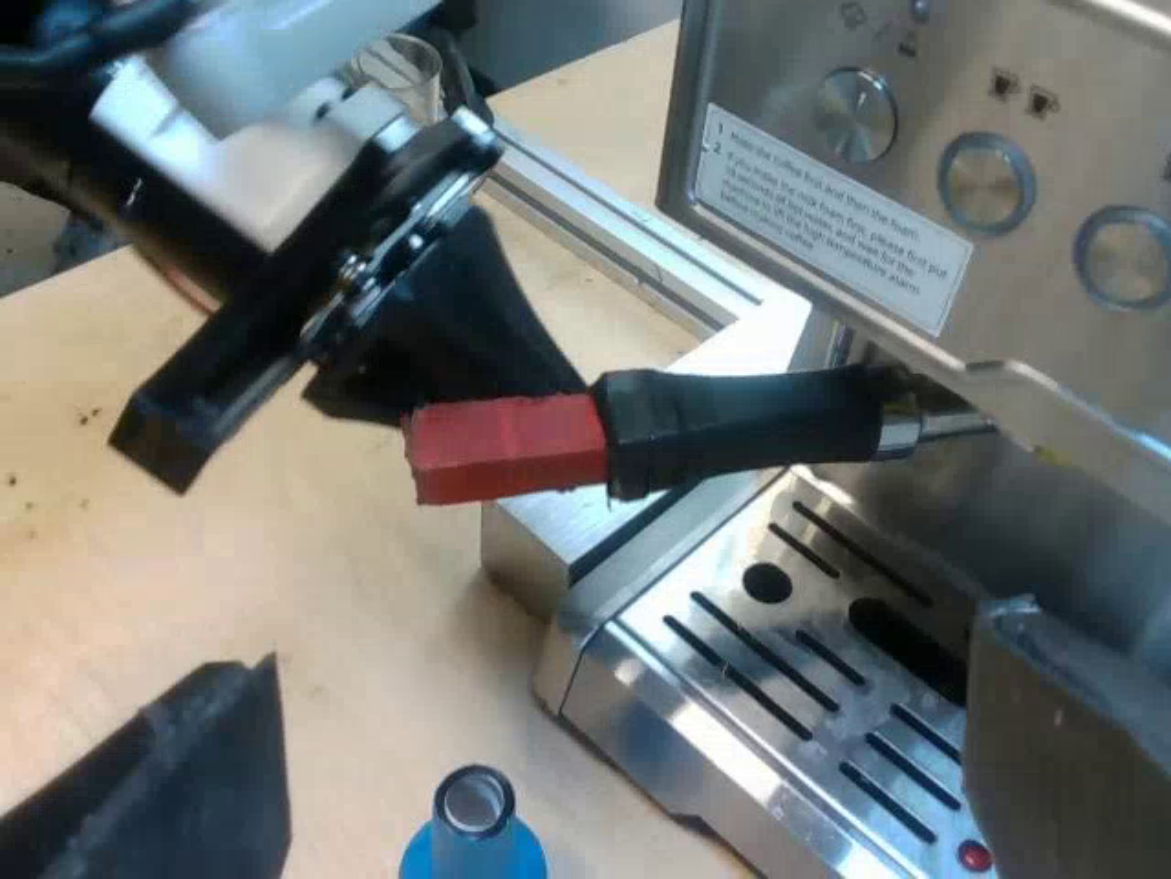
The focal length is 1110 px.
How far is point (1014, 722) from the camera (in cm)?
9.8
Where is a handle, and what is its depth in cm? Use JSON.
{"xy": [732, 425], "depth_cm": 31.2}
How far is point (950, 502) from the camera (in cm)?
41.3
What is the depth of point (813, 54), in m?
0.229
